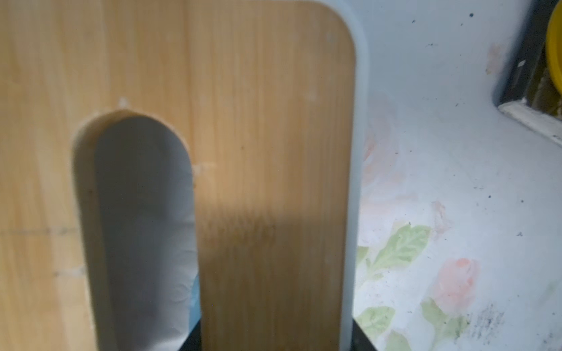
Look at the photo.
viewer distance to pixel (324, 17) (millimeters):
64
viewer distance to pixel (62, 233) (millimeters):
62
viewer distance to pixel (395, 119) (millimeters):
190
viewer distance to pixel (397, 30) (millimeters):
189
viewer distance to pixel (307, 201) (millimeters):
64
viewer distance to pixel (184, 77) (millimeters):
61
